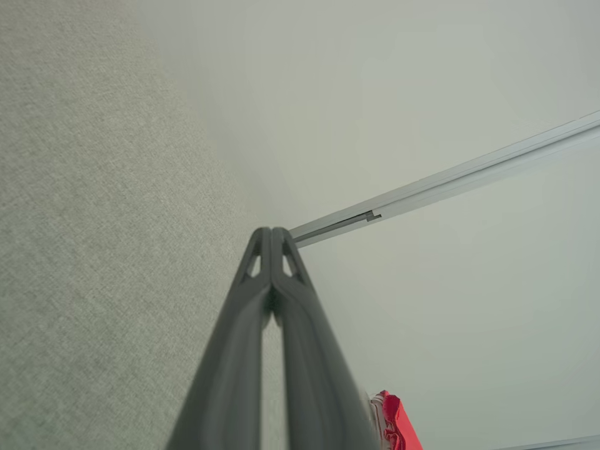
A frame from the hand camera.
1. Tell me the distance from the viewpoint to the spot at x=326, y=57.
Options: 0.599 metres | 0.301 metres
0.599 metres
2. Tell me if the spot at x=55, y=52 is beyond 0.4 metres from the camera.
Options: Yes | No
No
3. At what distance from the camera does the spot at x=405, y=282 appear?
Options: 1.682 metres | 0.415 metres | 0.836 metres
0.836 metres
